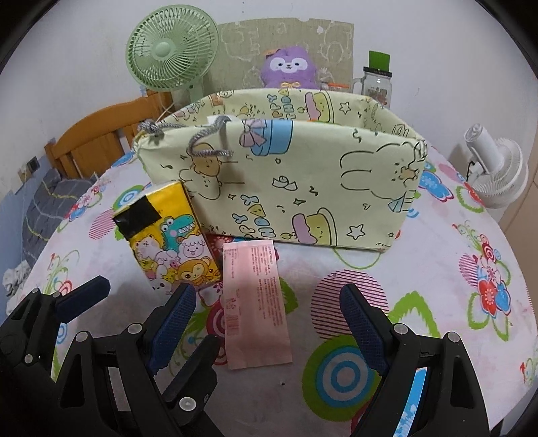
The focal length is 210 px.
**Question:** The pink packet at (256, 337) less wide than 0.8 inches? Reply YES or NO.
**Answer:** NO

